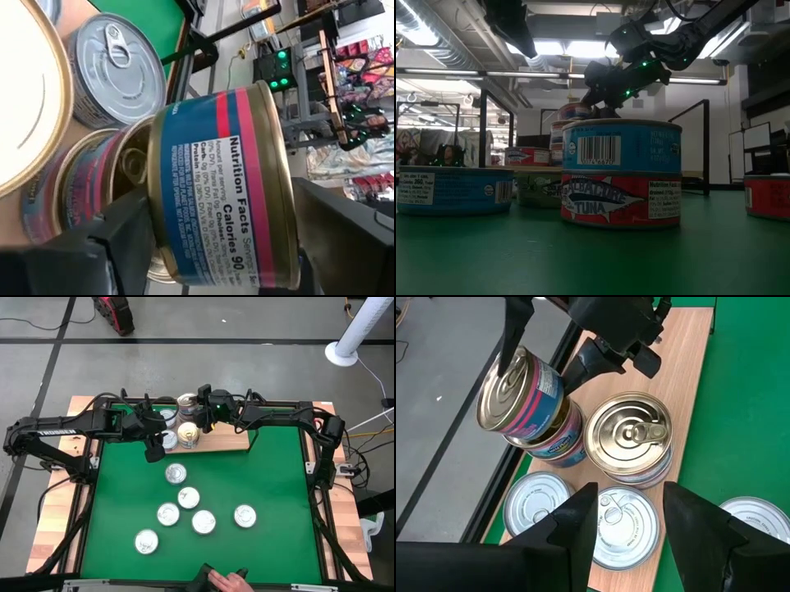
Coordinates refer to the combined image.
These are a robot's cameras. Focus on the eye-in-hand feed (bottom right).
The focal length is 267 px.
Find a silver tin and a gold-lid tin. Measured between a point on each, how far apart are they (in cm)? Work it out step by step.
Silver tin: pixel (626, 526), depth ≈ 27.1 cm
Gold-lid tin: pixel (630, 437), depth ≈ 24.8 cm
Offset across the image ≈ 9.0 cm
Depth offset = 27.1 − 24.8 = 2.3 cm
Distance = √(offset across the image² + depth offset²) = √(9.0² + 2.3²) = 9.3 cm
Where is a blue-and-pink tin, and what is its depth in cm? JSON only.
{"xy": [521, 390], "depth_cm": 22.4}
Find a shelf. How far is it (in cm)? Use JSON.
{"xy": [684, 357], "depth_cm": 36.2}
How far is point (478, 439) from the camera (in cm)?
177.3
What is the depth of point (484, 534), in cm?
39.2
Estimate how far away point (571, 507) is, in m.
0.078
